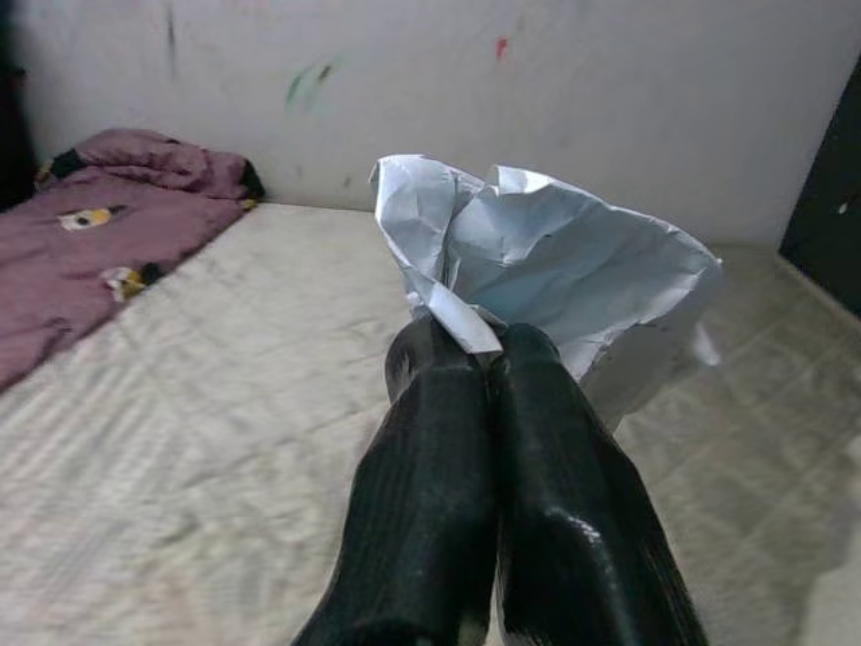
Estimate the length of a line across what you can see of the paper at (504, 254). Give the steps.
True size ~ 7.4 cm
Edges: (376, 187), (685, 349)
Size in pixels = sqrt((685 - 376)**2 + (349 - 187)**2) = 349 px
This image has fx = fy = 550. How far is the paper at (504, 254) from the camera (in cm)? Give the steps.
Distance from the camera = focal length * true size / size in pixels = 550 * 7.4 / 349 = 11.7 cm
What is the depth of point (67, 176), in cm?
122.9
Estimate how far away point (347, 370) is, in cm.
75.4
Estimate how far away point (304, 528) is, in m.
0.530
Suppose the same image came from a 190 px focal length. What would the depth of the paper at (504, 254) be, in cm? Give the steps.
Distance from the camera = focal length * true size / size in pixels = 190 * 7.4 / 349 = 4.0 cm
